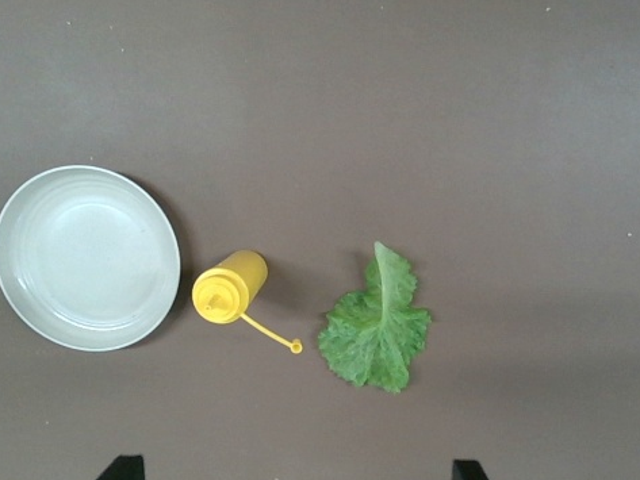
Is the green lettuce leaf narrow enough to be grasped by fingers that can open only to 0.3 meters?
(a) No (b) Yes
Answer: b
camera frame: the location of the green lettuce leaf at (x=376, y=326) relative to the yellow squeeze bottle at (x=229, y=290), as left/right, up/down, forward/back distances?
(a) left 0.130 meters, then up 0.042 meters, then forward 0.139 meters (b) left 0.130 meters, then down 0.042 meters, then forward 0.139 meters (c) right 0.130 meters, then down 0.042 meters, then forward 0.139 meters (d) right 0.130 meters, then up 0.042 meters, then forward 0.139 meters
Answer: c
left or right: which way must the beige plate at (x=88, y=256) shift to be centred horizontally in the frame?
(a) right (b) left
Answer: a
